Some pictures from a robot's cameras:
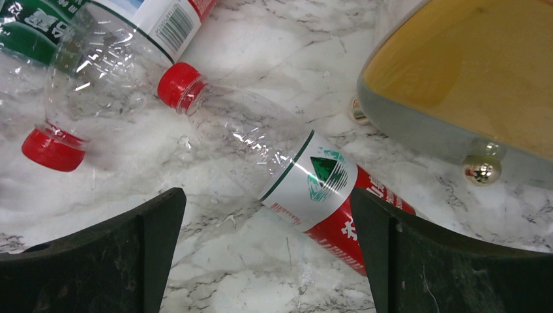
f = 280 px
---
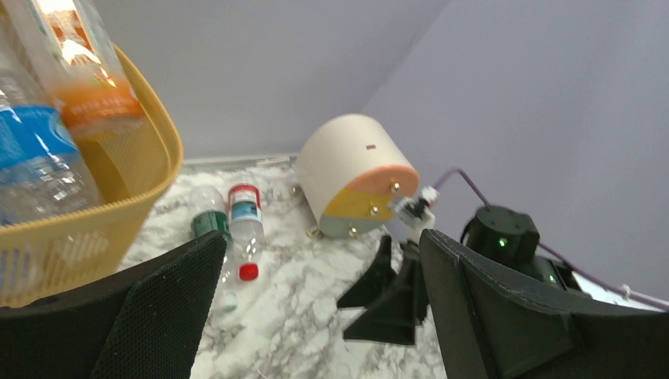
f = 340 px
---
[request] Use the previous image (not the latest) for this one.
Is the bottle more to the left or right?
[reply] left
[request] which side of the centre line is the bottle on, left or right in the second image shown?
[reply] left
